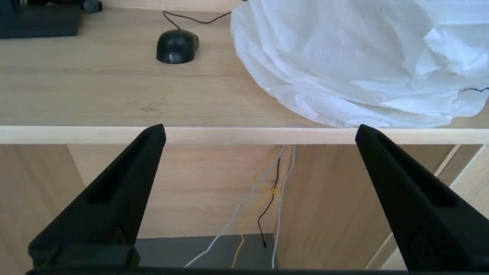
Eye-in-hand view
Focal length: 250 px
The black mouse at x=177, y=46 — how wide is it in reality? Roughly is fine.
2 in
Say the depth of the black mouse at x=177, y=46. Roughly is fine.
13 in
